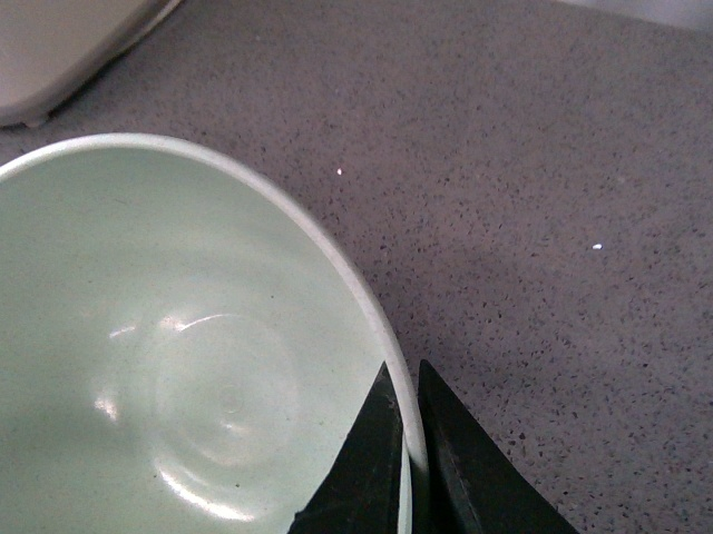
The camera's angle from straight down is 29°.
